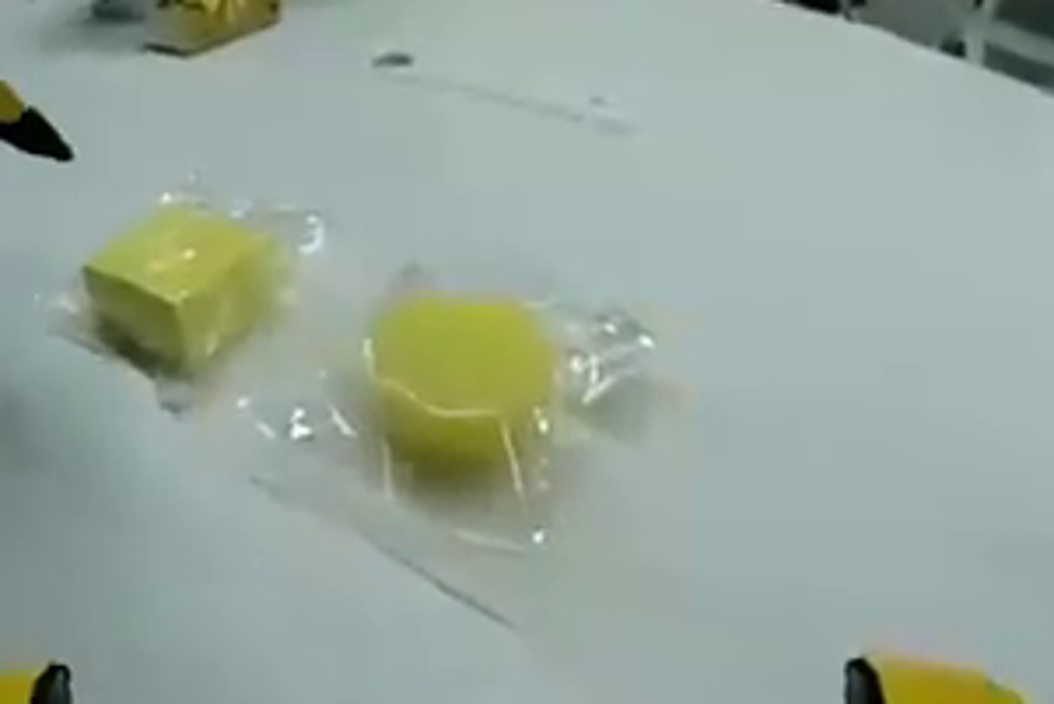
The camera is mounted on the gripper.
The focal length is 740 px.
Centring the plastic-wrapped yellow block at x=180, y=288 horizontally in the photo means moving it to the right.
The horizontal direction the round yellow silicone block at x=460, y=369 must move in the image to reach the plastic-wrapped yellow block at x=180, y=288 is left.
